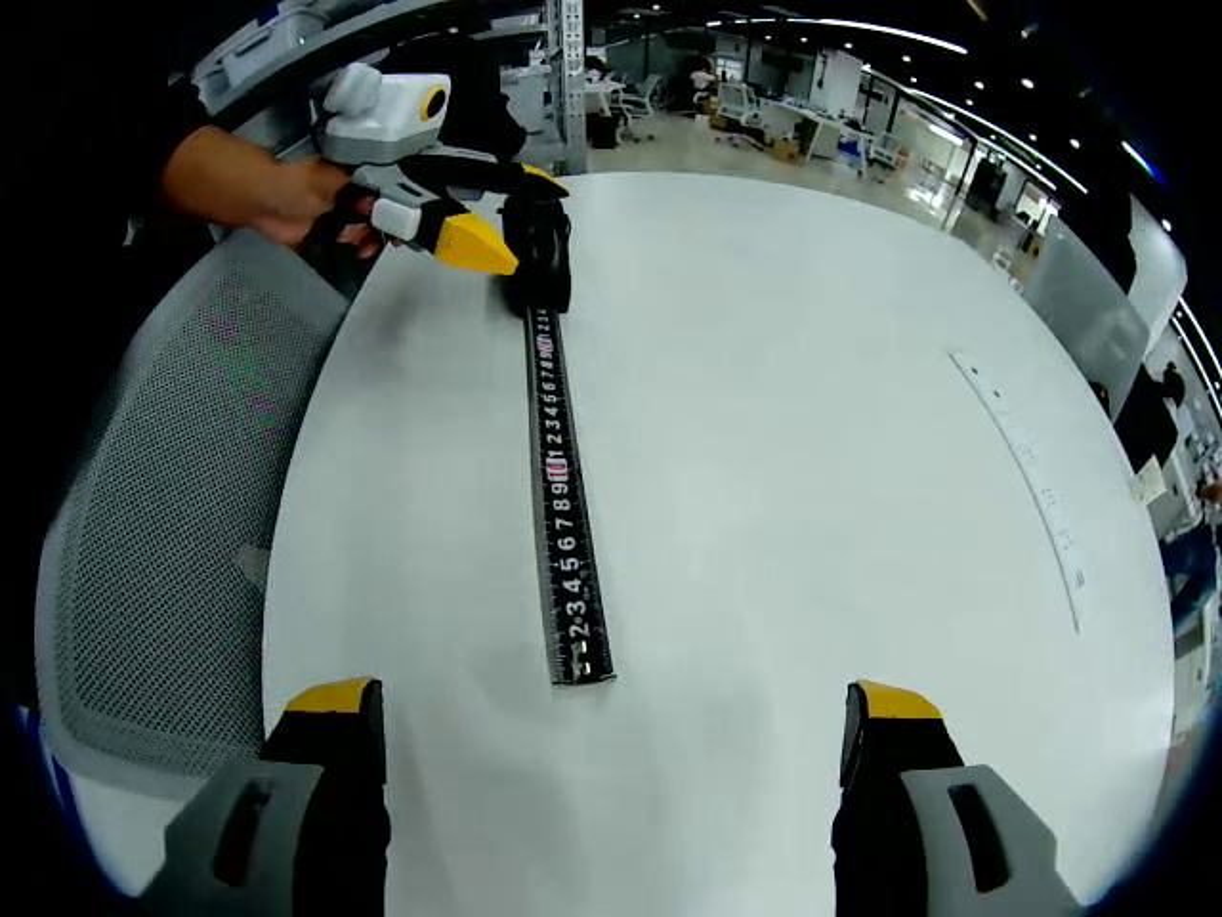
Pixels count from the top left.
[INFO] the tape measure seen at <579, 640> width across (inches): 0.9
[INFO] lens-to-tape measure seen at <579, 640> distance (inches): 6.2
